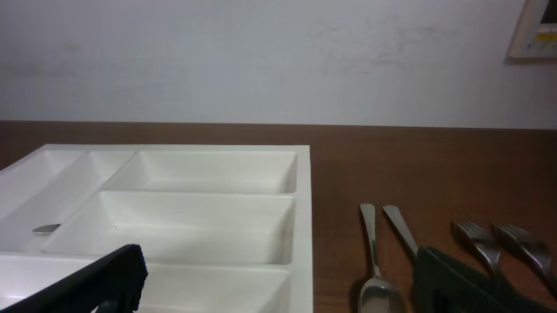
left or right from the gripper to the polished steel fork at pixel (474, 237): right
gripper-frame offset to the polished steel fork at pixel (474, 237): 21.8 cm to the right, 13.9 cm down, 17.3 cm forward
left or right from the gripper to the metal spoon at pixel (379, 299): right
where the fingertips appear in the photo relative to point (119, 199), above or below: below
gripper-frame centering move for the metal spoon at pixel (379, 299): 9.5 cm to the right, 15.8 cm down
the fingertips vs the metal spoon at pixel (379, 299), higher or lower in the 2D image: higher
